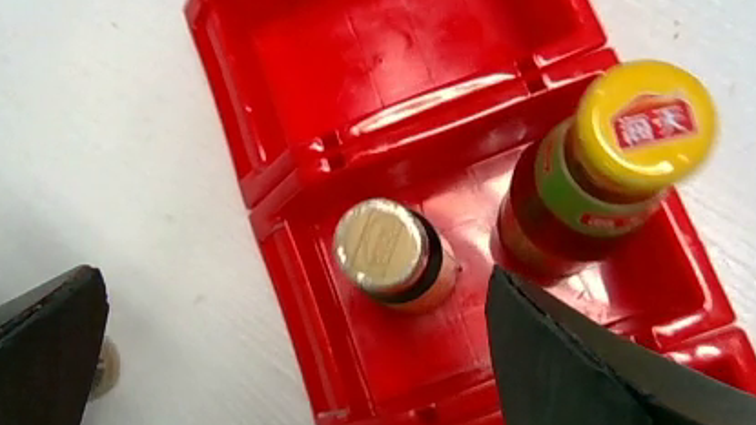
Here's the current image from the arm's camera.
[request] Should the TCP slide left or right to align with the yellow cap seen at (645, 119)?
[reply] right
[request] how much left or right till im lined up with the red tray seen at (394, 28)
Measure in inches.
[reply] 1.7 inches right
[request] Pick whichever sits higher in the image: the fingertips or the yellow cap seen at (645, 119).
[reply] the yellow cap seen at (645, 119)
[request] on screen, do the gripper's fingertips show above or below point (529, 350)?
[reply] above
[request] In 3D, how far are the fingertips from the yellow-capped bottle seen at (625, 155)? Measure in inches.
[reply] 3.5 inches
